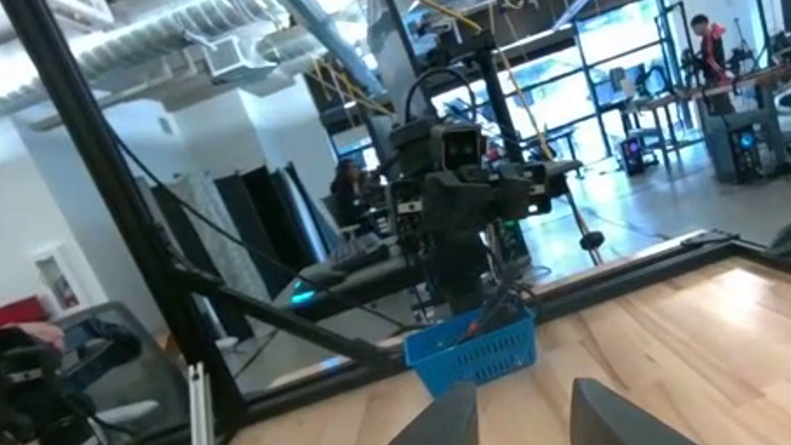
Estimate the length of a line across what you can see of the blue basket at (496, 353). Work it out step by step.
Actual size ≈ 13.9 cm
Edge pixels: (417, 371), (534, 325)
Size in the image = √((534 - 417)² + (371 - 325)²) = 126 px
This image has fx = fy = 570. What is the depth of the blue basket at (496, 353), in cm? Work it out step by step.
Distance = focal length · actual size / size in the image = 570 · 13.9 / 126 = 62.9 cm
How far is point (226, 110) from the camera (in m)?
5.106
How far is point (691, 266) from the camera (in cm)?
76.5
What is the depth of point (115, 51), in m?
4.138
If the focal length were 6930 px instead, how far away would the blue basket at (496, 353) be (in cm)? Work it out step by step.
Distance = focal length · actual size / size in the image = 6930 · 13.9 / 126 = 764.5 cm
